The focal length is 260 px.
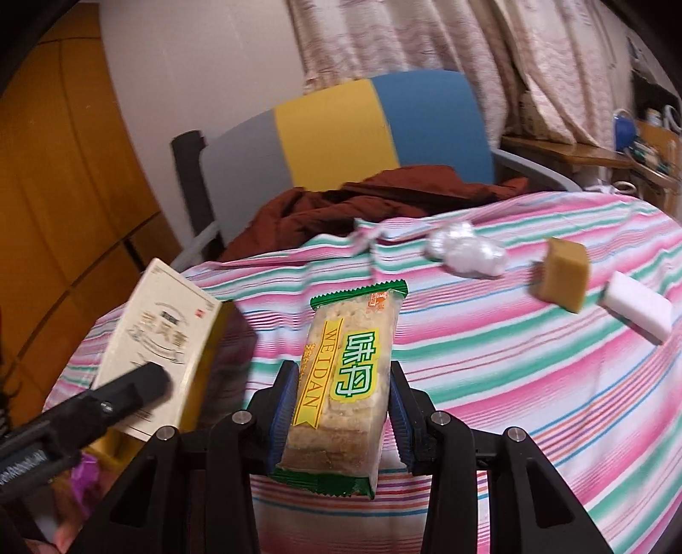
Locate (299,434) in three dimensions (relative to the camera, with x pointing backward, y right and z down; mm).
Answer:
(-97, -17, 56)

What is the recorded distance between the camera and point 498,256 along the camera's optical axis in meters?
0.23

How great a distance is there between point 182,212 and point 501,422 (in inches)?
62.11

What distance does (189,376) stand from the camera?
0.410ft

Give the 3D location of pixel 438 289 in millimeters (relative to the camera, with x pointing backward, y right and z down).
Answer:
(-264, 105, -9)

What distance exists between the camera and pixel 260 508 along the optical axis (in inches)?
5.19

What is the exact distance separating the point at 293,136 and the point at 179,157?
23.38 inches

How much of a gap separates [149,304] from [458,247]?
0.28 metres

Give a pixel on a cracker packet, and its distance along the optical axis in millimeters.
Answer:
[345, 379], 104 millimeters

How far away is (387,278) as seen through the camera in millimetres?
295

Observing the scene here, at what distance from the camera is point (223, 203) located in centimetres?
93.2

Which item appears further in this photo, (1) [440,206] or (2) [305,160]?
(2) [305,160]

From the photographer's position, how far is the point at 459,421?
0.238 ft

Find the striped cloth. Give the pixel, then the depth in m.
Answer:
(512, 362), 0.169 m

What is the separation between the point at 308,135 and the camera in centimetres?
78.7

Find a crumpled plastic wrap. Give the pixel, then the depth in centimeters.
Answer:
(467, 252), 25.6 centimeters

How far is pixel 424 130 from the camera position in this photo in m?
0.73

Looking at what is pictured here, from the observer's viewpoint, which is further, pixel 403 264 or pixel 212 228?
pixel 212 228

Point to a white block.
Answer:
[637,311]

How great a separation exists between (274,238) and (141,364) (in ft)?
1.50

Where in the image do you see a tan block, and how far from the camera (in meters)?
[563, 273], 0.171 meters

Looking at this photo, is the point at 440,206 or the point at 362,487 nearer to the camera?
the point at 362,487
